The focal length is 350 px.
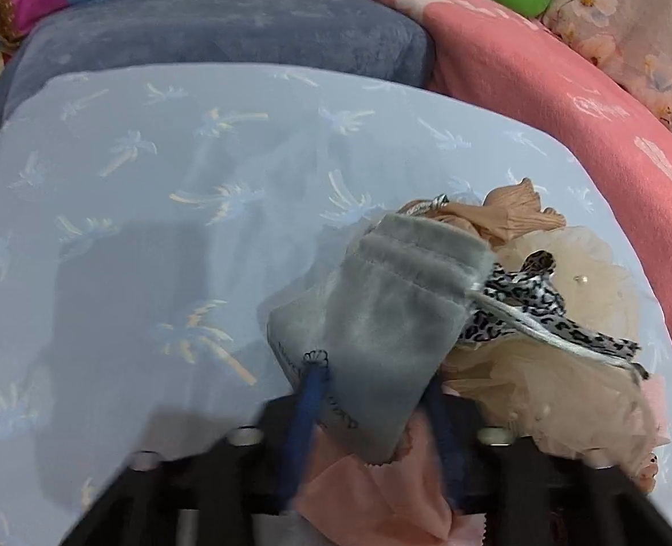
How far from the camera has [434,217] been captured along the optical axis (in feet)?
0.576

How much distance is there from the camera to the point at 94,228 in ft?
0.562

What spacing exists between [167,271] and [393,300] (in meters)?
0.117

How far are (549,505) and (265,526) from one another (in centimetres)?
11.1

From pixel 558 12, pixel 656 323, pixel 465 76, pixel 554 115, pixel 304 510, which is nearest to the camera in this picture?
pixel 304 510

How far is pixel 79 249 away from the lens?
6.39 inches

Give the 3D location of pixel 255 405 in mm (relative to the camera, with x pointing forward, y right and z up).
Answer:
(141, -35, -56)

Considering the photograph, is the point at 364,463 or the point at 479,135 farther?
the point at 479,135

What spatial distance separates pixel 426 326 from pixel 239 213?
0.133 meters

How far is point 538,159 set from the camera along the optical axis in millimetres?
312

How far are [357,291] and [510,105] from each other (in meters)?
0.494

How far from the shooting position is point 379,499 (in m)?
0.118

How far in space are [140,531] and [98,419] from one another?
10.3cm

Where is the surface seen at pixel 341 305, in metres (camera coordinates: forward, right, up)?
(0.132, 0.002, -0.012)

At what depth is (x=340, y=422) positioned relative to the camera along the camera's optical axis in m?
0.120

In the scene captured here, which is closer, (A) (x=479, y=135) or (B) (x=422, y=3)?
(A) (x=479, y=135)

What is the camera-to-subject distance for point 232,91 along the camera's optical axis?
265 millimetres

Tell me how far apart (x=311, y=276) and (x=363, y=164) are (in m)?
0.101

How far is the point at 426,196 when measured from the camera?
233mm

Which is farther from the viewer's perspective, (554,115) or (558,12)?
(558,12)

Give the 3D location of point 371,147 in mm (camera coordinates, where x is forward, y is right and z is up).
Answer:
(250, 25, 94)

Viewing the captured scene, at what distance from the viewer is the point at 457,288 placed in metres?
0.100

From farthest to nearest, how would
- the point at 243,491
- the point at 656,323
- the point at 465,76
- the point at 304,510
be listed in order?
the point at 465,76
the point at 656,323
the point at 304,510
the point at 243,491
